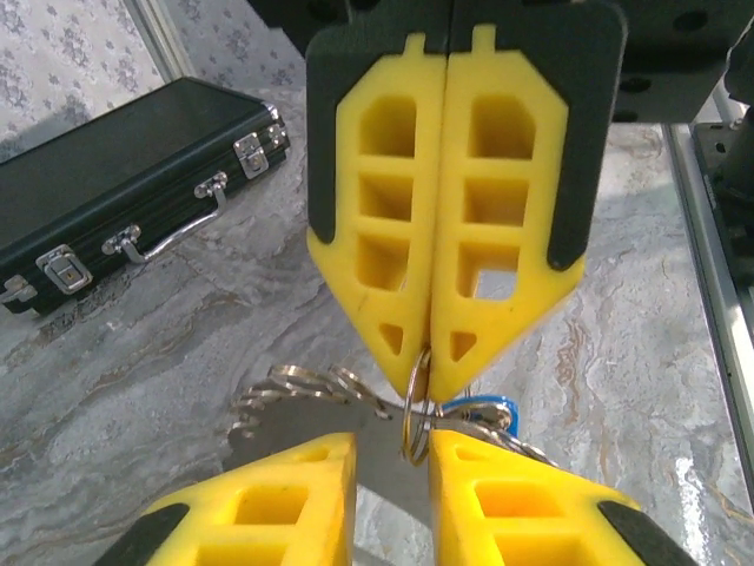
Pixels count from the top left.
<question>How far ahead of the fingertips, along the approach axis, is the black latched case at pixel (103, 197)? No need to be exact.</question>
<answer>0.31 m.</answer>
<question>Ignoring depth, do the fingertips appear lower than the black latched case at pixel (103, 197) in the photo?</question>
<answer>Yes.</answer>
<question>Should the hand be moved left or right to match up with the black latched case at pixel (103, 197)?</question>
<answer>Left.</answer>
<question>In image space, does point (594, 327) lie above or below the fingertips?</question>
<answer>Above.</answer>
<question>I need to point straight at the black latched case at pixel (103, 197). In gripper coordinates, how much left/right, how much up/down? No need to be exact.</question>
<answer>Left 0.24 m, then down 0.03 m.</answer>
